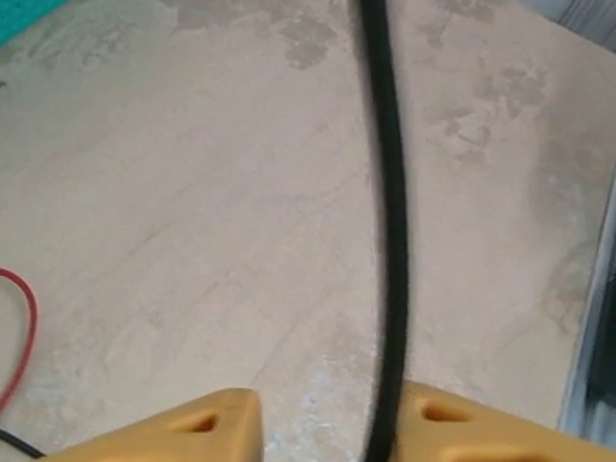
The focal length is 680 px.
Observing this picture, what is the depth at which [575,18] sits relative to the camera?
25.60 inches

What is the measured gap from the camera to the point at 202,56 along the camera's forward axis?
1.487 ft

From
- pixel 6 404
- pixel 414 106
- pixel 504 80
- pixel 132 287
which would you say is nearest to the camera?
pixel 6 404

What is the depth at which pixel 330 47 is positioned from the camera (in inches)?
19.37

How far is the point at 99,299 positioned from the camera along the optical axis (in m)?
0.339

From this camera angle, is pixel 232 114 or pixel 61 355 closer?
pixel 61 355

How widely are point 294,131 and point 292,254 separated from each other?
0.094 m

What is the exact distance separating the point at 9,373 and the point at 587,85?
1.561 feet

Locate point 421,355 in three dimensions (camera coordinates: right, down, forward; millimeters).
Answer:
(61, 66, 367)

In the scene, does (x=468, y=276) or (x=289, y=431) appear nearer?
(x=289, y=431)

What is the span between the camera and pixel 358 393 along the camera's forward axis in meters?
0.347

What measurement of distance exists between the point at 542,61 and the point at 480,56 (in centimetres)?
6.0

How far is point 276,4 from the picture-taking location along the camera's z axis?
506mm

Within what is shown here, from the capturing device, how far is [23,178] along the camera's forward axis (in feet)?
1.197

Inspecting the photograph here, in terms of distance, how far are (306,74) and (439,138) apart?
104mm

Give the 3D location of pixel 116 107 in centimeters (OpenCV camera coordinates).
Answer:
(-11.8, -7.6, 41.0)

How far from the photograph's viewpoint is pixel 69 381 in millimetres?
313

